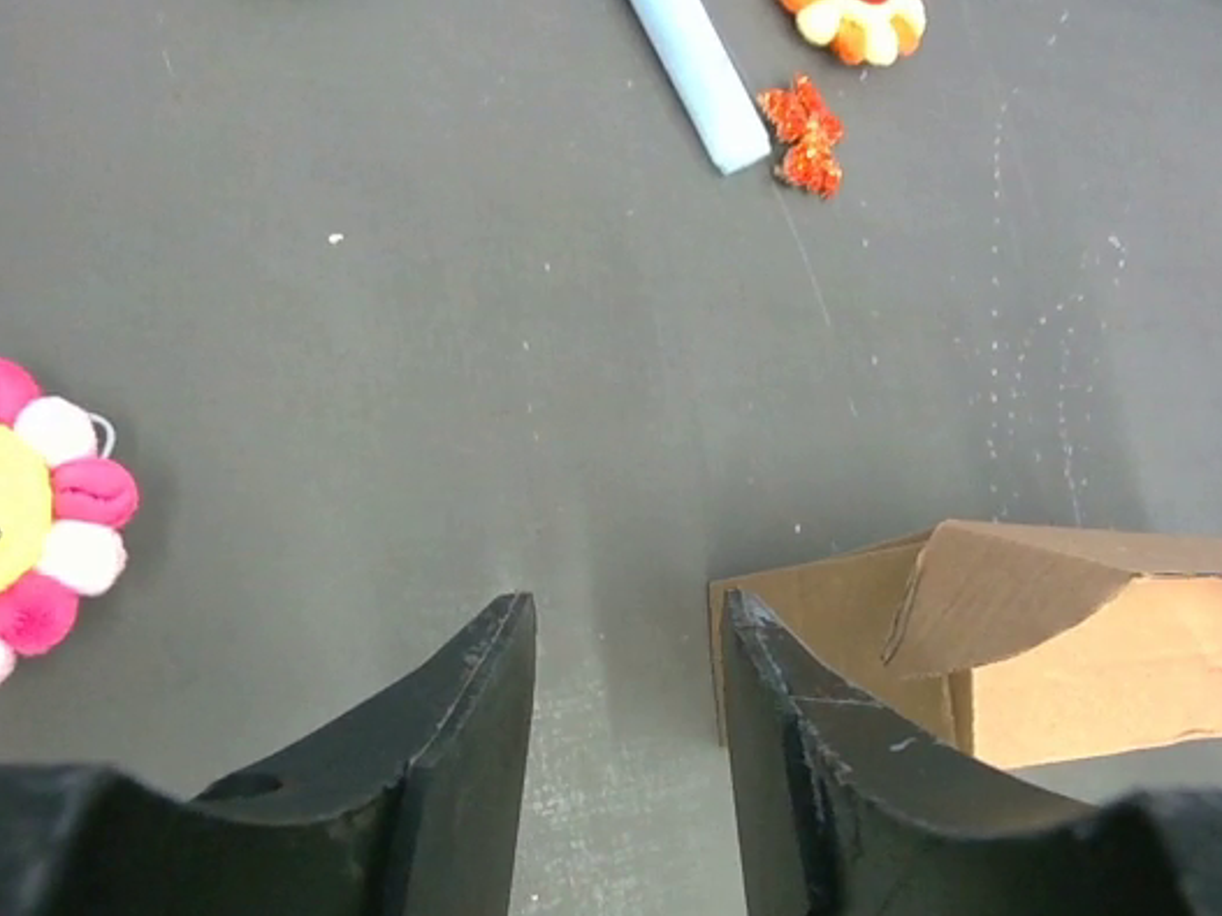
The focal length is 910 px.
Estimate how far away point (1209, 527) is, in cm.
42.0
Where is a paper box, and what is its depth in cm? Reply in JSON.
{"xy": [1033, 645], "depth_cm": 17.4}
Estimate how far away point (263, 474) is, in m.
0.23
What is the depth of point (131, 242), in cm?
22.1
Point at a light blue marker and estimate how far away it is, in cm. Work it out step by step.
Location: (687, 66)
Edge pixels: (661, 58), (712, 31)
Size in the image = √((712 - 661)² + (58 - 31)²) = 58 px
Physical size ≈ 2.0 cm
Distance from the camera = focal length × physical size / size in the image = 910 × 2.0 / 58 = 31.4 cm
